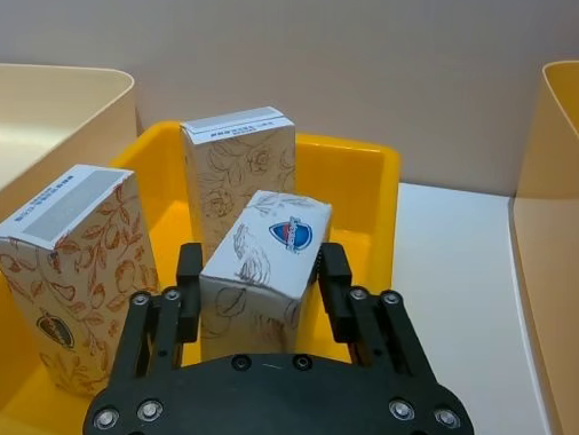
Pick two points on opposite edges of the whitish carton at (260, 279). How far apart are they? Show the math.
Physical span ≈ 3.5 cm
Endpoints: (207, 265), (308, 293)
Span in pixels = √((308 - 207)² + (293 - 265)²) = 105 px
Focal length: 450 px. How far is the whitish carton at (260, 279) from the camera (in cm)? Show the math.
Distance = focal length × physical span / span in pixels = 450 × 3.5 / 105 = 15.0 cm
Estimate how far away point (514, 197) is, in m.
0.370
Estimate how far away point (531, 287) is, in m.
0.262
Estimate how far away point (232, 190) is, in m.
0.260
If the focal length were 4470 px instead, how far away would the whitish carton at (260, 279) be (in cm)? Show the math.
Distance = focal length × physical span / span in pixels = 4470 × 3.5 / 105 = 149.0 cm
